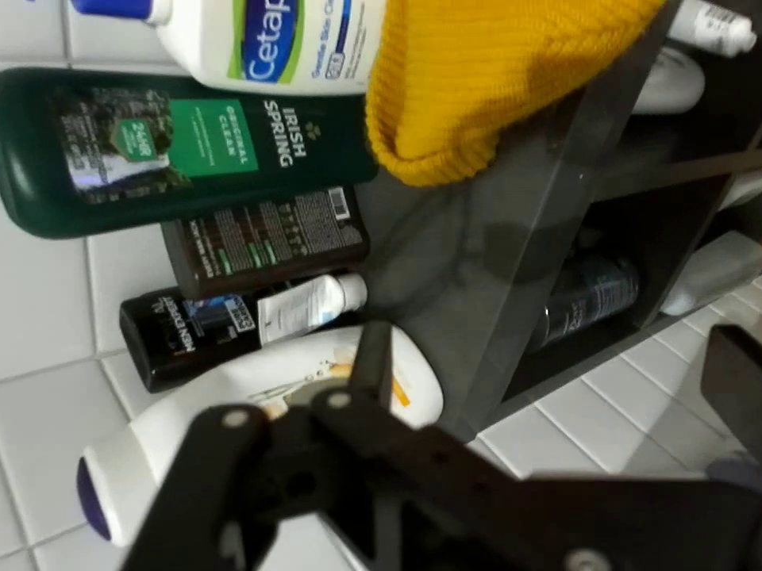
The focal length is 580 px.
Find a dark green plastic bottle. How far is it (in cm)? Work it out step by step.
Location: (126, 149)
Endpoints: (167, 76), (191, 217)
Size in the image = sqrt((191 - 167)^2 + (217 - 76)^2) = 143 px
Actual size: about 7.9 cm
Depth = focal length * actual size / size in the image = 580 * 7.9 / 143 = 32.0 cm
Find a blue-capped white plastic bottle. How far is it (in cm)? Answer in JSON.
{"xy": [260, 46], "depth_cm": 32.1}
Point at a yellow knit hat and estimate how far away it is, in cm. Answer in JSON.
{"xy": [482, 58], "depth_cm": 26.9}
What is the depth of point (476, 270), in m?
0.397
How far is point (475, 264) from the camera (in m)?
0.397
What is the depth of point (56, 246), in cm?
36.4
